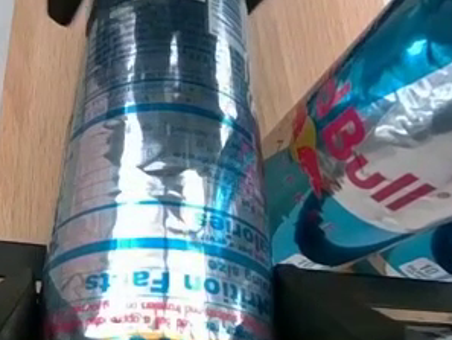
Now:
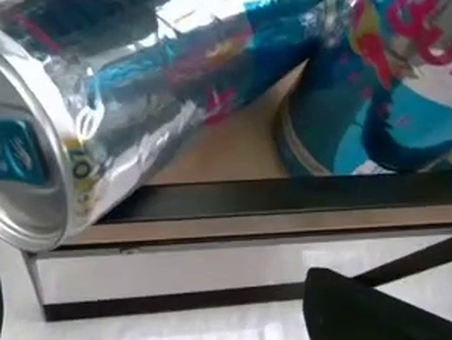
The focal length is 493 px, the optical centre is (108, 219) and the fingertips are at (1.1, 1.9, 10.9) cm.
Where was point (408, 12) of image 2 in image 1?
[341, 139]
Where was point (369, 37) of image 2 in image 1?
[306, 150]
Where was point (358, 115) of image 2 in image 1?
[291, 213]
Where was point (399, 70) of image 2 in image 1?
[329, 185]
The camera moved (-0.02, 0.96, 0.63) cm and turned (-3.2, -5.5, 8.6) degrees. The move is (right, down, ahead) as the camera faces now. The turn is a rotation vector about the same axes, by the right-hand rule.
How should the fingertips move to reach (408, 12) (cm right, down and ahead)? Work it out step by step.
Match in image 1: (341, 139)
Lens distortion: small
Without the rotation = (341, 139) rotated by (3.2, 5.5, -8.6) degrees = (387, 66)
Parallax in y = 66 − 12 = 54 px
Pixels from centre = 66 − 219 = -153 px
Depth = (focal length × move down − pixels from centre × move ahead) / parallax = (493 × 0.96 − (-153) × 0.63) / 54 = (473.28 − (-96.39)) / 54 = 569.67 / 54 = 10.5 cm
Right of the camera = (x − centre x) × depth / focal length = (408 − 108) × 10.5 / 493 = 6.4 cm
Down from the camera = (y − centre y) × depth / focal length = (12 − 219) × 10.5 / 493 = -4.4 cm
Offset = (right, down, depth) − fingertips = (6.4, -4.4, 10.5) − (1.1, 1.9, 10.9) = (5.3, -6.3, -0.4) cm
Would the fingertips close on that exact spot? no
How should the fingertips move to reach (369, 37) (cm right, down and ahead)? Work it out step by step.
Match in image 1: (306, 150)
Lens distortion: small
Without the rotation = (306, 150) rotated by (3.2, 5.5, -8.6) degrees = (350, 84)
Parallax in y = 84 − 37 = 47 px
Pixels from centre = 84 − 219 = -135 px
Depth = (focal length × move down − pixels from centre × move ahead) / parallax = (493 × 0.96 − (-135) × 0.63) / 47 = (473.28 − (-85.05)) / 47 = 558.33 / 47 = 11.9 cm
Right of the camera = (x − centre x) × depth / focal length = (369 − 108) × 11.9 / 493 = 6.3 cm
Down from the camera = (y − centre y) × depth / focal length = (37 − 219) × 11.9 / 493 = -4.4 cm
Offset = (right, down, depth) − fingertips = (6.3, -4.4, 11.9) − (1.1, 1.9, 10.9) = (5.2, -6.3, 1.0) cm
Would the fingertips close on that exact spot? no
